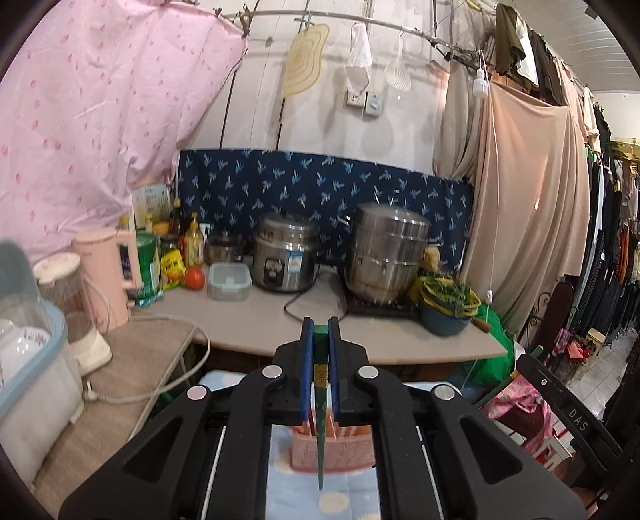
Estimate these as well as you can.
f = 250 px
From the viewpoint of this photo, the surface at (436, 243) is 108.2 centimetres away.
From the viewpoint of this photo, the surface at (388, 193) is 107.1 centimetres away.
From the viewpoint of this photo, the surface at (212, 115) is 99.9 centimetres away.
